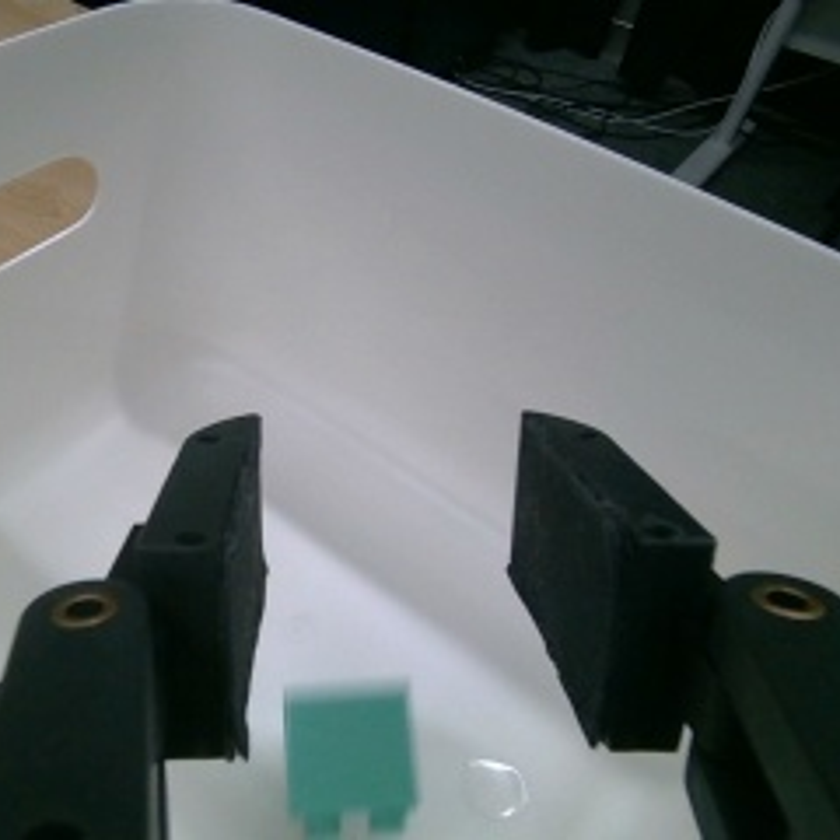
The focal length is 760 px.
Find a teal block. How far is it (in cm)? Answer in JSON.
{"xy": [351, 764], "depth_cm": 22.6}
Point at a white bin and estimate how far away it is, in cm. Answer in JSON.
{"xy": [369, 264], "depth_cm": 25.5}
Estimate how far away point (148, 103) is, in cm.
24.1
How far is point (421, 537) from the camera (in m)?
0.28
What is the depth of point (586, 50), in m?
2.09
